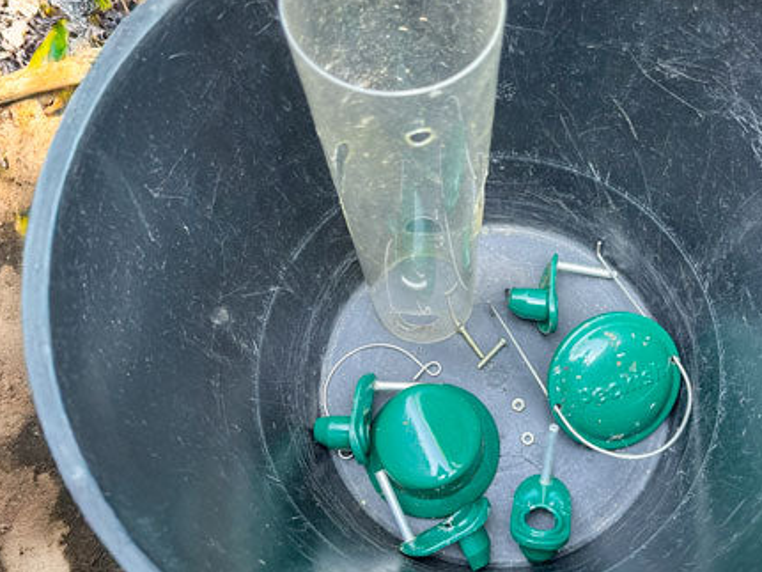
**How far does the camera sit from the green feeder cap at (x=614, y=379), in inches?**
25.9 in

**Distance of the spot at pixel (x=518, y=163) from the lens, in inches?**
28.2 in

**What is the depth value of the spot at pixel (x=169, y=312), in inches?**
23.9 in

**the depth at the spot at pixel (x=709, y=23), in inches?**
24.8 in

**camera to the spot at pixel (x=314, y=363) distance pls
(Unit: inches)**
27.5 in

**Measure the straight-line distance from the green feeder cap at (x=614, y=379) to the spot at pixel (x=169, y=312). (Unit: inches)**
8.0 in

